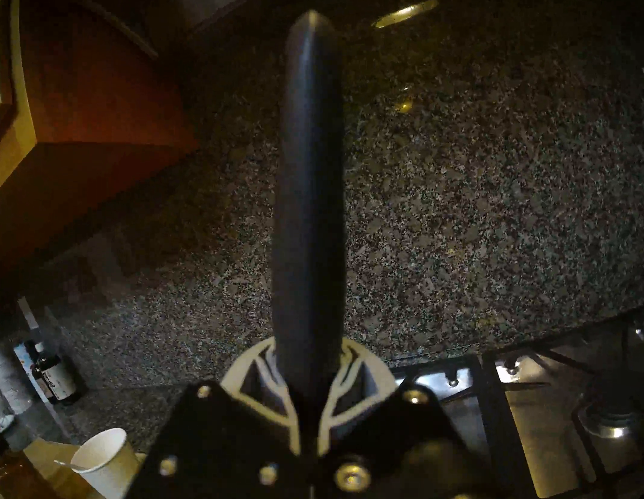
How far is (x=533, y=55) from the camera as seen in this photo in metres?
0.340

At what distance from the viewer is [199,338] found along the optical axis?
23.48 inches

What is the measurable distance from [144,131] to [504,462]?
1.849ft

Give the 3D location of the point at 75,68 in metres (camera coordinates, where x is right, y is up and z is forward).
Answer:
(-0.283, 0.213, 0.270)

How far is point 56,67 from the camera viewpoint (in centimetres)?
24.4

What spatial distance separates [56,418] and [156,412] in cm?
41.6

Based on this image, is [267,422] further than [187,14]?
No

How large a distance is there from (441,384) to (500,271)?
19.1 cm

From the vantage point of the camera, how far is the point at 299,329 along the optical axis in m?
0.081

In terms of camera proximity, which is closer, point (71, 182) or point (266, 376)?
point (266, 376)

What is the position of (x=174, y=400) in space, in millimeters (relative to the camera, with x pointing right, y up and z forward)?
(-330, -339, 603)

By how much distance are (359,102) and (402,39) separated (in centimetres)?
10.4

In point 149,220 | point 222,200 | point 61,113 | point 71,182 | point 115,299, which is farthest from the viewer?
point 115,299

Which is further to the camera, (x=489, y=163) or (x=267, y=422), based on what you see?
(x=489, y=163)

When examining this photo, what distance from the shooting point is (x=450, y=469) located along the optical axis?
51mm

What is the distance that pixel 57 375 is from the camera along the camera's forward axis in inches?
27.14

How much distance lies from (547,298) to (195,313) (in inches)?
24.95

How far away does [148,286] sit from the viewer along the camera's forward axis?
59.1cm

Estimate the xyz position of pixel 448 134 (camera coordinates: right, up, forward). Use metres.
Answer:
(0.176, 0.159, 0.396)

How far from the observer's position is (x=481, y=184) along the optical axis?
0.404m

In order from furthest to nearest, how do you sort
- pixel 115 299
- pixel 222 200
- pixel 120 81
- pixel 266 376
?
pixel 115 299 → pixel 222 200 → pixel 120 81 → pixel 266 376

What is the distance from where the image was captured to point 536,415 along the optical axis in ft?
0.937

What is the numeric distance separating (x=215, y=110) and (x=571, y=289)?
63.1 centimetres
